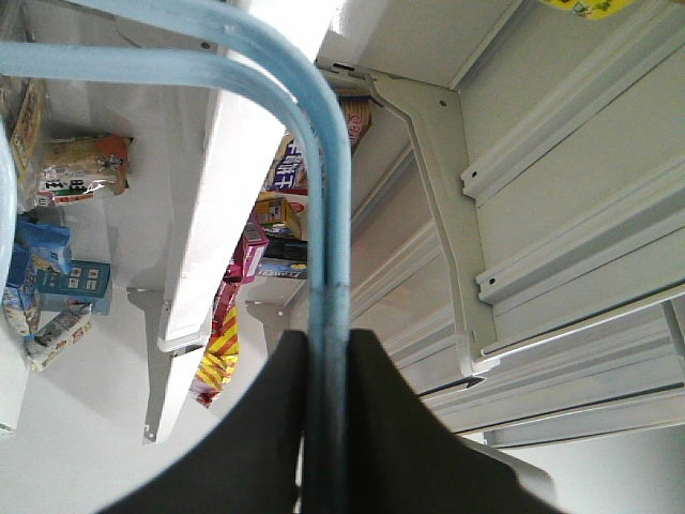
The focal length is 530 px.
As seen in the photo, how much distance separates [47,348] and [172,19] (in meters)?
1.165

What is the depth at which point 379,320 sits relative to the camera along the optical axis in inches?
32.46

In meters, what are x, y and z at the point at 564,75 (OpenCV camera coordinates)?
(0.208, -0.142, 0.475)

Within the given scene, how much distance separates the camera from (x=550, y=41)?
0.508 meters

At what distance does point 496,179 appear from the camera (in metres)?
0.560

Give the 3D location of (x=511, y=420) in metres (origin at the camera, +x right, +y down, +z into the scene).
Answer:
(0.309, 0.318, 0.914)

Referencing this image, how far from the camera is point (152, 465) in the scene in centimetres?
131.6

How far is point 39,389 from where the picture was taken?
51.53 inches

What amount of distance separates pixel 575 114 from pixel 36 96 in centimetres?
60.1

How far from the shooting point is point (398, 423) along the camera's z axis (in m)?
0.081

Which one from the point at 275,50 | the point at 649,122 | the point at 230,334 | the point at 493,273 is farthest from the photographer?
the point at 230,334

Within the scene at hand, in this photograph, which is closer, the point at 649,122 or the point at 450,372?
the point at 649,122

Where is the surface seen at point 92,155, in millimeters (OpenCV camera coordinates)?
(-335, -112, 747)

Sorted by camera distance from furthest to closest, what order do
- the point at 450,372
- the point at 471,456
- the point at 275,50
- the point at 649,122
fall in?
the point at 450,372 > the point at 649,122 > the point at 275,50 > the point at 471,456

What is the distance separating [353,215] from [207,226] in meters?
0.673

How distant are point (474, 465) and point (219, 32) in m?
0.086

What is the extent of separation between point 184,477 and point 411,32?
0.606 metres

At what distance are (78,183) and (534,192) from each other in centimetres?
61.8

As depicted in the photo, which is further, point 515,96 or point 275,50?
point 515,96

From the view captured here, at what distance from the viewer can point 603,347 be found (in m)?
0.744

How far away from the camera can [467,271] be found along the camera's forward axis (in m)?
0.551

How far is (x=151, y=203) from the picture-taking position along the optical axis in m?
0.931

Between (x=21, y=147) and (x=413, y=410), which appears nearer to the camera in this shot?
(x=413, y=410)
